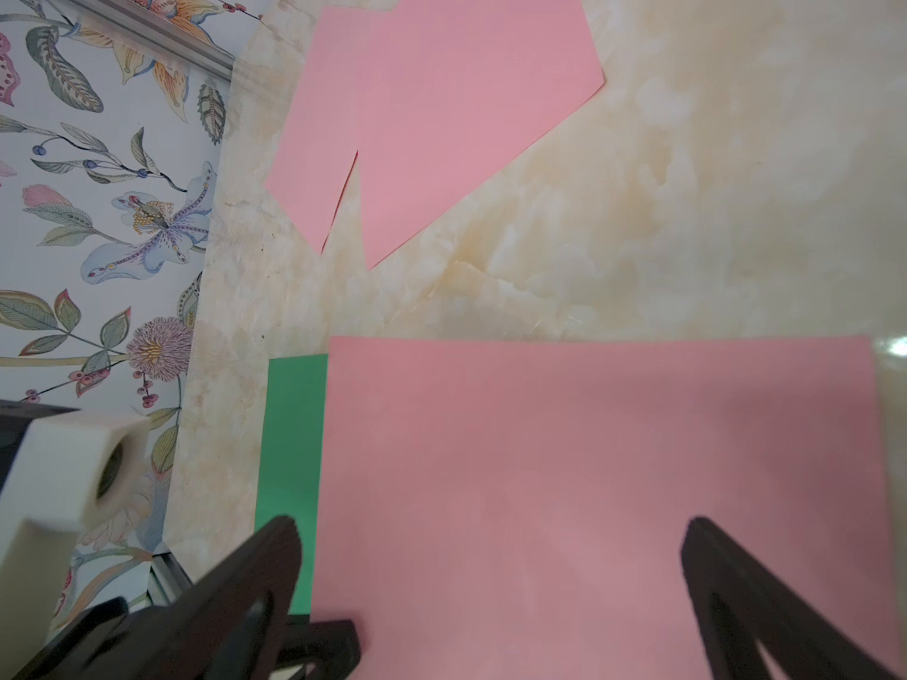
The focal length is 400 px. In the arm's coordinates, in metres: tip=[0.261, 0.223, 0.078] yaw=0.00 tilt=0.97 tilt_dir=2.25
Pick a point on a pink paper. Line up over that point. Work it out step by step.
Pink paper: pixel (521, 468)
Spot straight below the gripper: (618, 505)
Offset right in the image ~ -0.041 m
Offset up in the image ~ 0.009 m
Image right, in the arm's axes = (cos(yaw), sin(yaw)) = (cos(0.00), sin(0.00)) = (1.000, 0.000)
Image up, in the arm's axes = (-sin(yaw), cos(yaw)) = (0.000, 1.000)
Move = offset right * image right + offset up * image up = -0.041 * (1.000, 0.000) + 0.009 * (0.000, 1.000) = (-0.041, 0.009) m
Goal = tip + move = (0.261, 0.223) + (-0.041, 0.009) = (0.220, 0.232) m
Length of the move = sqrt((-0.041)**2 + 0.009**2) = 0.042 m
Lined up already (within 0.02 m)? 0.042 >= 0.02, so no
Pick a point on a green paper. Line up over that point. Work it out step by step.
Green paper: pixel (287, 468)
Spot straight below the gripper: (618, 505)
Offset right in the image ~ -0.272 m
Offset up in the image ~ -0.008 m (as if seen from straight overhead; perspective puts the point's pixel above the landing spot)
Image right, in the arm's axes = (cos(yaw), sin(yaw)) = (cos(0.00), sin(0.00)) = (1.000, 0.000)
Image up, in the arm's axes = (-sin(yaw), cos(yaw)) = (0.000, 1.000)
Move = offset right * image right + offset up * image up = -0.272 * (1.000, 0.000) + (-0.008) * (0.000, 1.000) = (-0.272, -0.008) m
Goal = tip + move = (0.261, 0.223) + (-0.272, -0.008) = (-0.011, 0.215) m
Length of the move = sqrt((-0.272)**2 + (-0.008)**2) = 0.272 m
Lined up already (within 0.02 m)? 0.272 >= 0.02, so no
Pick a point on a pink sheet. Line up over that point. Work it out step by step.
Pink sheet: pixel (315, 156)
Spot straight below the gripper: (618, 505)
Offset right in the image ~ -0.277 m
Offset up in the image ~ 0.251 m
Image right, in the arm's axes = (cos(yaw), sin(yaw)) = (cos(0.00), sin(0.00)) = (1.000, 0.000)
Image up, in the arm's axes = (-sin(yaw), cos(yaw)) = (0.000, 1.000)
Move = offset right * image right + offset up * image up = -0.277 * (1.000, 0.000) + 0.251 * (0.000, 1.000) = (-0.277, 0.251) m
Goal = tip + move = (0.261, 0.223) + (-0.277, 0.251) = (-0.016, 0.474) m
Length of the move = sqrt((-0.277)**2 + 0.251**2) = 0.374 m
Lined up already (within 0.02 m)? 0.374 >= 0.02, so no
